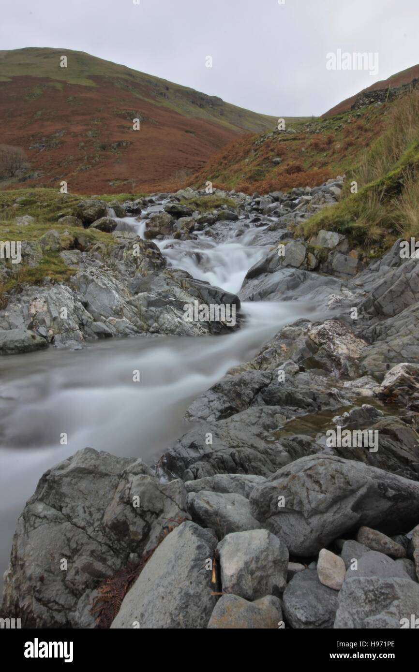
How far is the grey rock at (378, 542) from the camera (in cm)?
262.7
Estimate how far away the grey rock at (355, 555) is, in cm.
255.9
